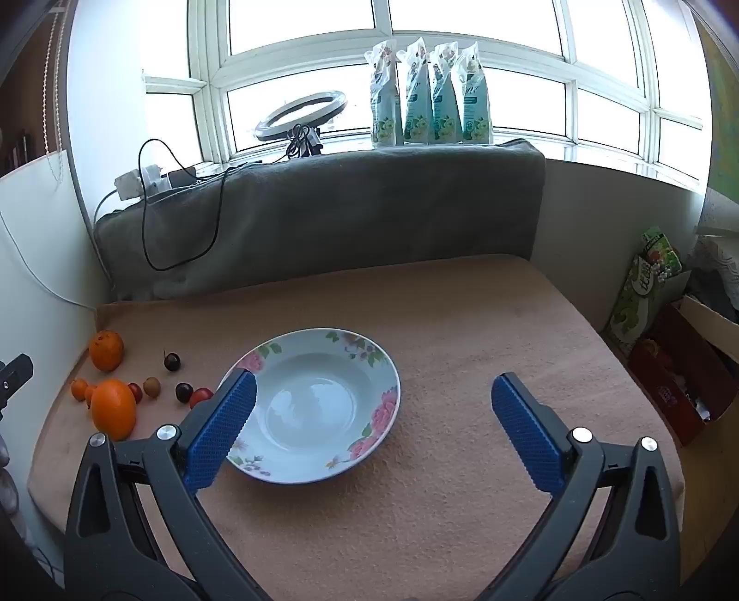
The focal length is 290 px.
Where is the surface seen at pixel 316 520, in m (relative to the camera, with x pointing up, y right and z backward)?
(-0.173, -0.042, -0.162)

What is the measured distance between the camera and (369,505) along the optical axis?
17.2 cm

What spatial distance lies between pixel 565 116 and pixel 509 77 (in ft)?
1.135

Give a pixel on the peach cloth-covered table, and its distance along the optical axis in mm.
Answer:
[462,324], 335 mm

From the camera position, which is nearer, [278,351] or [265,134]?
[278,351]

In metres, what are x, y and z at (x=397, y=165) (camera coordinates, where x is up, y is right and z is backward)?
(0.171, 0.035, -0.358)

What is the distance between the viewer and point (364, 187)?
1.209 ft

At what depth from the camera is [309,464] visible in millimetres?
189

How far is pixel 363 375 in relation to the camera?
27.0cm

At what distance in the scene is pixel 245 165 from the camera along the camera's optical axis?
1.198 feet

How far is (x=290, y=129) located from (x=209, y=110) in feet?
2.195

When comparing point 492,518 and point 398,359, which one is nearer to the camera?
point 492,518

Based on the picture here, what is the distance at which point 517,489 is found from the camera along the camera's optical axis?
16.1cm

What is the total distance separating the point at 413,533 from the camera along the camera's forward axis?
0.148 meters

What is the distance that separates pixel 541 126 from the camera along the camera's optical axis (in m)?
0.981

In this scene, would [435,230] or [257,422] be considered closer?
[257,422]

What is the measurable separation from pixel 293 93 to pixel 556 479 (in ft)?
4.132

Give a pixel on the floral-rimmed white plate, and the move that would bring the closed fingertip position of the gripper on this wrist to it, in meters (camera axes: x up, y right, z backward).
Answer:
[370, 352], offset (-0.023, -0.003, -0.152)

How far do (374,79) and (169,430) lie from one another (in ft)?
2.015
